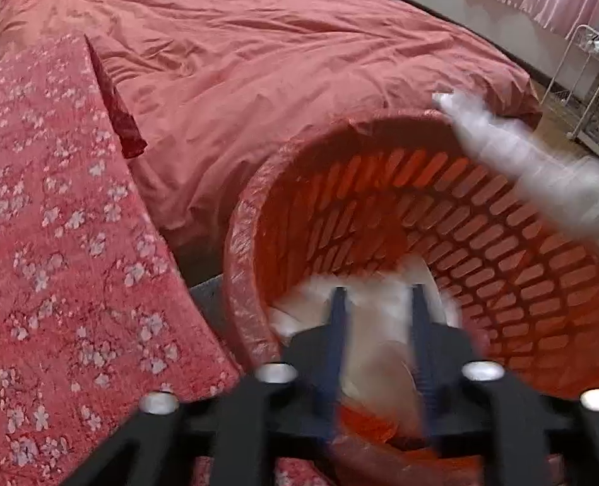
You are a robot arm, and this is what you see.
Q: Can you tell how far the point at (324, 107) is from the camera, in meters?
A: The point at (324, 107) sits about 0.679 m away.
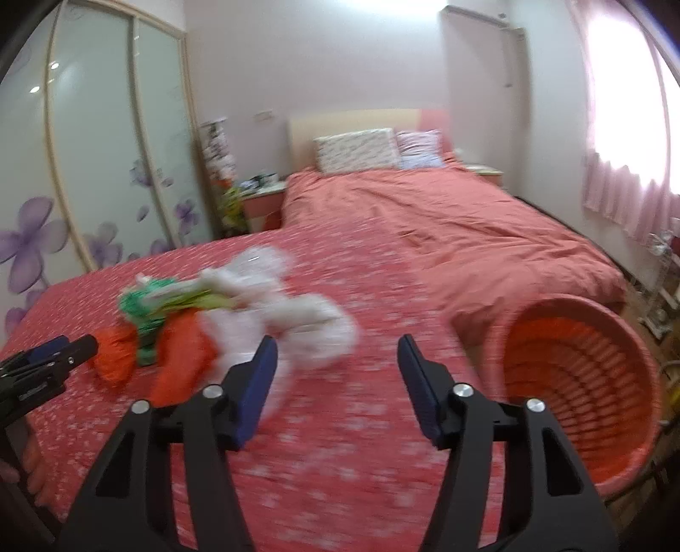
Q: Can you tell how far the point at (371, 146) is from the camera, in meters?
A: The point at (371, 146) sits about 1.991 m away.
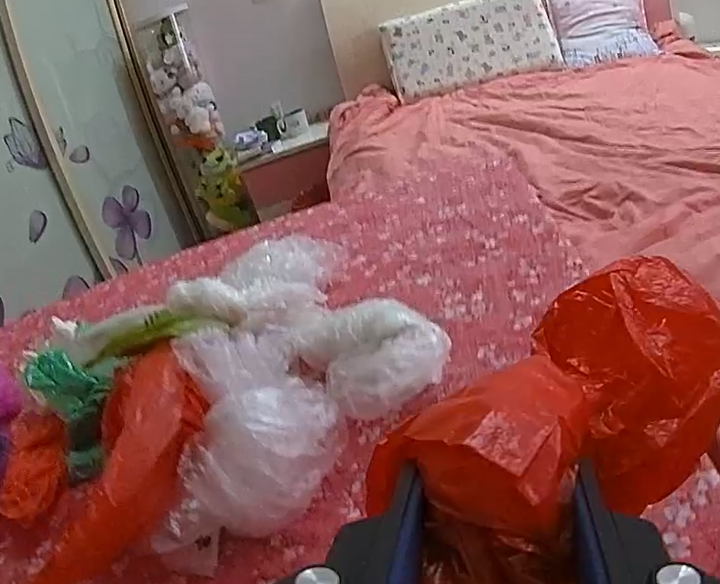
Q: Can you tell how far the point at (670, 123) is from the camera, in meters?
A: The point at (670, 123) sits about 1.289 m away.
